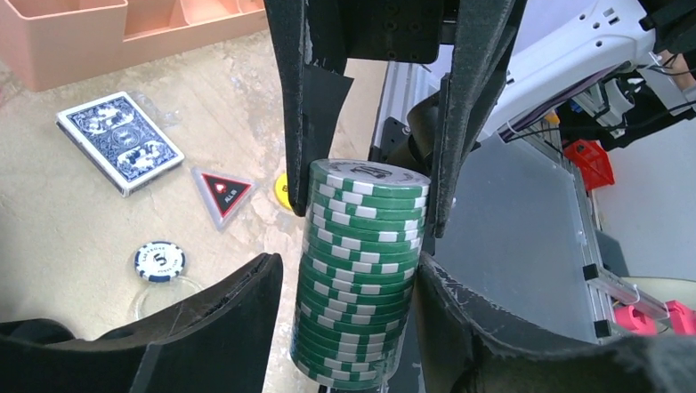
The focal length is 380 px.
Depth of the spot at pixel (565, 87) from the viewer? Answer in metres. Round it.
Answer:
0.39 metres
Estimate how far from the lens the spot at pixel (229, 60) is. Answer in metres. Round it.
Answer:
0.50 metres
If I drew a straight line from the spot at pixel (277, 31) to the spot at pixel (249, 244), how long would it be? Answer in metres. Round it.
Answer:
0.32 metres
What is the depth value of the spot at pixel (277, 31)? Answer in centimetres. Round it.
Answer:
12 centimetres
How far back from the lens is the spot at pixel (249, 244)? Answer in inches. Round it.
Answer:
16 inches
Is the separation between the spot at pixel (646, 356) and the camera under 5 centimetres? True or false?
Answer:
true
